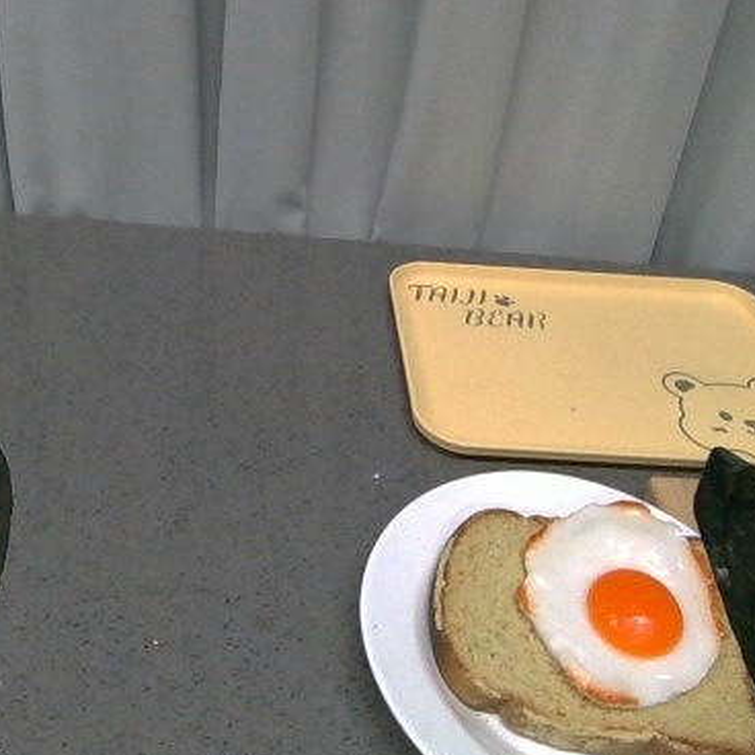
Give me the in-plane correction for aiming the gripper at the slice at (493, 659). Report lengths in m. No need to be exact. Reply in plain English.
To point right at the slice at (493, 659), I need to shift 0.08 meters right and 0.23 meters down.
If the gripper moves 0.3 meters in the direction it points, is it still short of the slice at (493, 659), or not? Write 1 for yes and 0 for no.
0
